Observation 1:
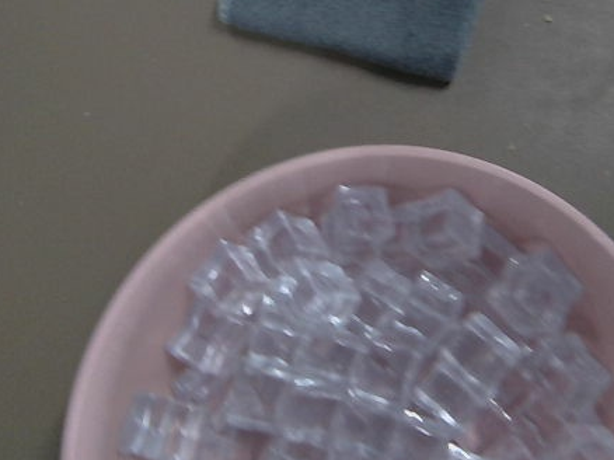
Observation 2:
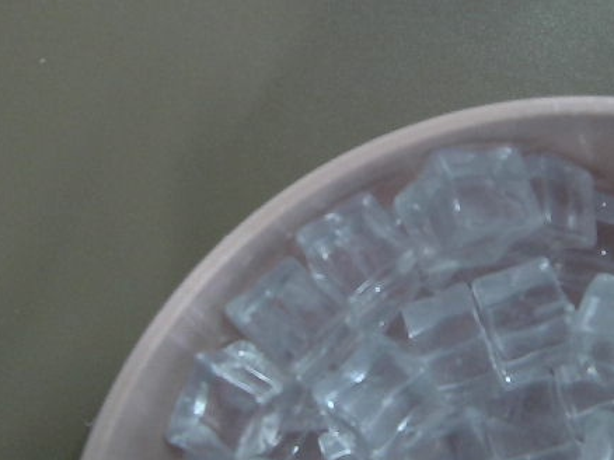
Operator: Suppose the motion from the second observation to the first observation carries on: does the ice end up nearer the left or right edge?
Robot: left
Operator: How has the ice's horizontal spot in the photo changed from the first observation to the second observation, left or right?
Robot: right
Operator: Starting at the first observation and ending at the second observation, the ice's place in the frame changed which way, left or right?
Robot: right
